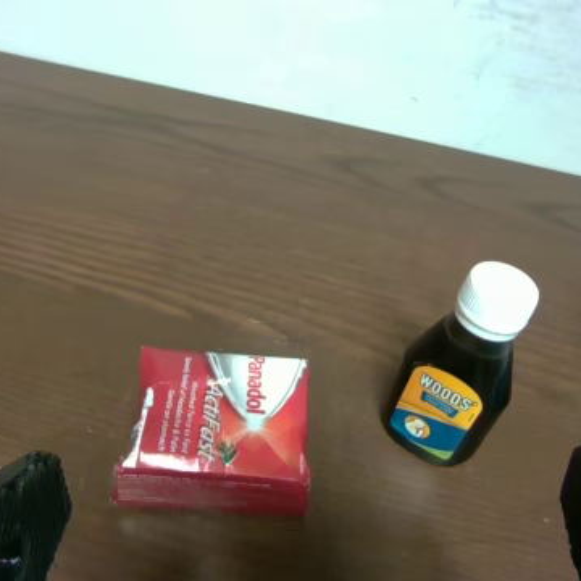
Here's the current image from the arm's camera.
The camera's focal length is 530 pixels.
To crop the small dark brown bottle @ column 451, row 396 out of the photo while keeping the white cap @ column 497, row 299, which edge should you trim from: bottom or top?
bottom
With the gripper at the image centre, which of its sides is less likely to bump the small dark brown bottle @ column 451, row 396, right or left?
left
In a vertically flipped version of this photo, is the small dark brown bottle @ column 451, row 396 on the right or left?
right
